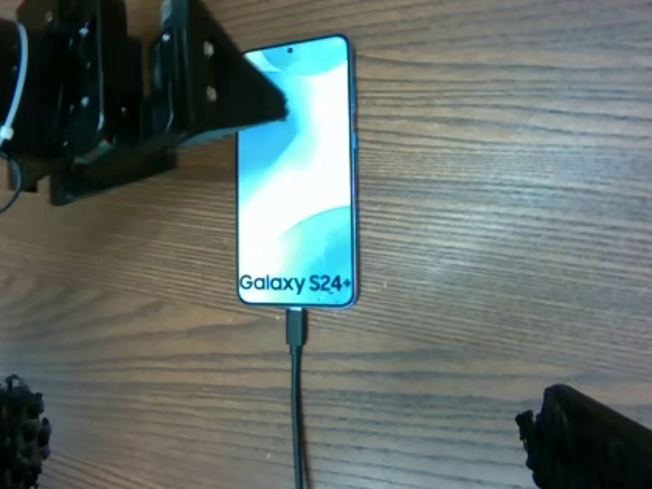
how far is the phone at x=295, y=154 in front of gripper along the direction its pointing ~22.0 centimetres
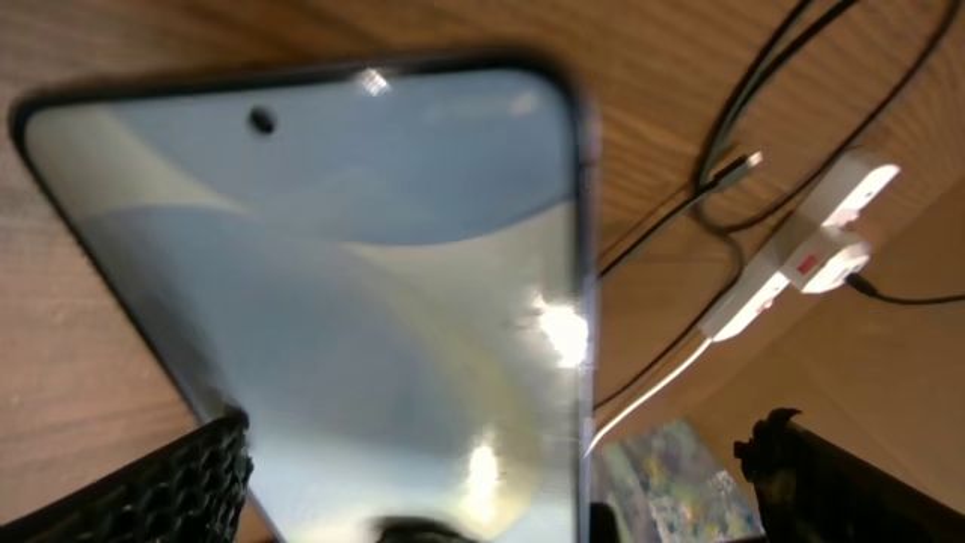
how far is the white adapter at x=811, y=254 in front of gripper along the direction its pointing ~28.3 centimetres
